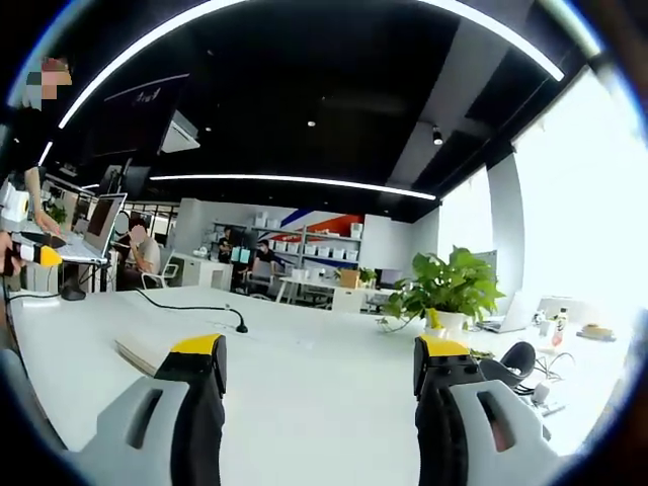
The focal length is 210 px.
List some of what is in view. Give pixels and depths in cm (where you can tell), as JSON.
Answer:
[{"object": "potted plant", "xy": [447, 292], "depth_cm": 60.0}, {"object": "case", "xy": [145, 351]}]

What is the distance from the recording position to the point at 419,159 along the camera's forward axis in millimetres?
2899

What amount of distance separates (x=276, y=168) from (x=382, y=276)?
282.3 cm

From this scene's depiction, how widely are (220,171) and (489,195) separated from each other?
495.1cm

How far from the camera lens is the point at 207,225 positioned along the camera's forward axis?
17.071 feet

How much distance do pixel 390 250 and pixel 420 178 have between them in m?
1.993

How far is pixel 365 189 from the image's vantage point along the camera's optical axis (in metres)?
4.631

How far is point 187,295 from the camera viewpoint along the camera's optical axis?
83.7cm

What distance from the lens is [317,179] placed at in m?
3.859

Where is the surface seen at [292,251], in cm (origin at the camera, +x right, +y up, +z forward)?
(-68.9, -21.9, 503.5)

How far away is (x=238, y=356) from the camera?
40.3 cm

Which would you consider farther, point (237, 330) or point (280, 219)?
point (280, 219)

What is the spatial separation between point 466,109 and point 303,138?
2345 mm

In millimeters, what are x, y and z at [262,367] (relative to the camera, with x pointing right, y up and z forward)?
(-122, -261, 381)

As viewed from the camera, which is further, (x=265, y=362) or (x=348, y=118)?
(x=348, y=118)

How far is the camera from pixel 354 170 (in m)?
3.803

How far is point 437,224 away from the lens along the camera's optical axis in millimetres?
3764

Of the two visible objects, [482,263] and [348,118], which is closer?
[482,263]
